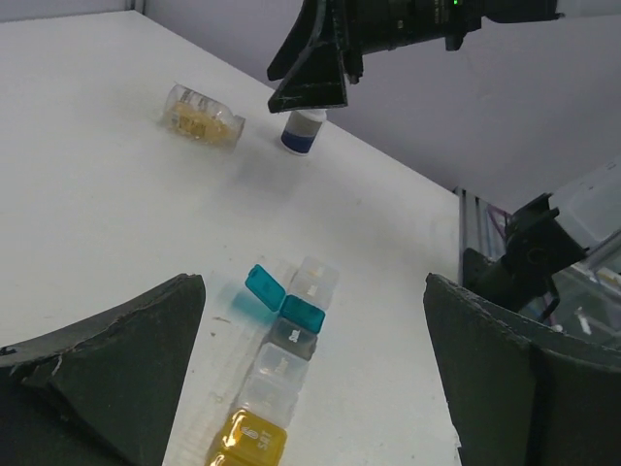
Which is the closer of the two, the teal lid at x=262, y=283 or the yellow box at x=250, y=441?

The yellow box

